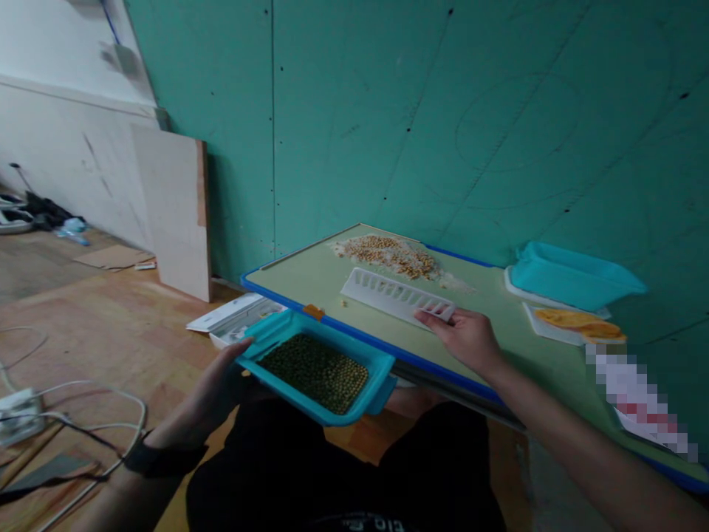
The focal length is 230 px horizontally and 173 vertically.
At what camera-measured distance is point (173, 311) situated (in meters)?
1.190

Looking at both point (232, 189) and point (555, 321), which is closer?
point (555, 321)

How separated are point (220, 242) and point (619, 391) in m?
1.434

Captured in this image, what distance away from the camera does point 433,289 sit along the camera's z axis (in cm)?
46.6

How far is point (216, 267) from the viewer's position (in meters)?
1.390

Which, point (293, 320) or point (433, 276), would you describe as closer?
point (293, 320)

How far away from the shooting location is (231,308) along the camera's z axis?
1147 mm

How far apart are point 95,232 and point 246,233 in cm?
160.4

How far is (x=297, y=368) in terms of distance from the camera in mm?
371

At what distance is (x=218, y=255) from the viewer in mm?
1294

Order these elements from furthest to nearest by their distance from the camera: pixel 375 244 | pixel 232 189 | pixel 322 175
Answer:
pixel 232 189, pixel 322 175, pixel 375 244

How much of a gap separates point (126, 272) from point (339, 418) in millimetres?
1761

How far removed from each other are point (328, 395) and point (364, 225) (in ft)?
1.852

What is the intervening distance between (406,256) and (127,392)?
116.7 centimetres

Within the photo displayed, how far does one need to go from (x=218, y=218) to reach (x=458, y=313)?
1166mm

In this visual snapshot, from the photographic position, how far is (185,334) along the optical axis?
3.556 ft

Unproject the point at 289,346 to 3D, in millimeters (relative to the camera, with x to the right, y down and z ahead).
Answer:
(-111, 185, 406)

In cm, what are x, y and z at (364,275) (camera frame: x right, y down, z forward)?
(1.4, 1.6, 30.2)

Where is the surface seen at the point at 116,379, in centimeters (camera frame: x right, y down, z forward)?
(-90.0, 56.8, 91.1)

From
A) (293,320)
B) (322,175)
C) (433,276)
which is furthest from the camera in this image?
(322,175)

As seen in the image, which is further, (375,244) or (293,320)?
(375,244)

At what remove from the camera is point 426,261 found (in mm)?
541

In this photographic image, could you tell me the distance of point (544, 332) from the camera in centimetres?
39.4
